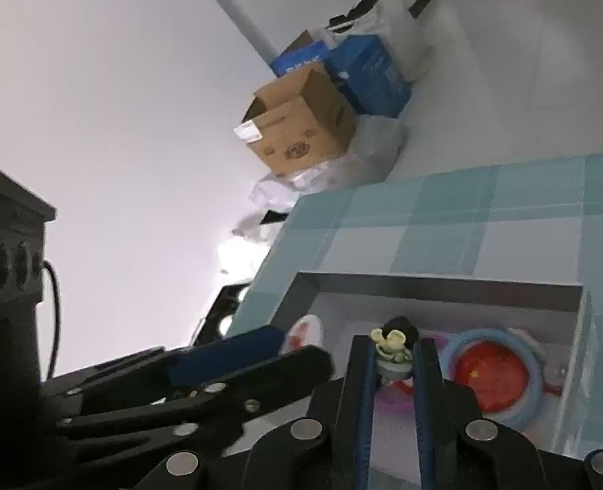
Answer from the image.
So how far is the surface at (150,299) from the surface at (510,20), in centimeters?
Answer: It's about 162.6 cm.
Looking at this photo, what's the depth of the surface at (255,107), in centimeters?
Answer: Close to 117.4 cm.
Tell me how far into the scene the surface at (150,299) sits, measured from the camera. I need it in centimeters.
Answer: Approximately 105.0 cm.
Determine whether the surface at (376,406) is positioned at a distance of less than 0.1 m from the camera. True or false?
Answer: False.
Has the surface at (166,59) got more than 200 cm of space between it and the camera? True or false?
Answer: False.
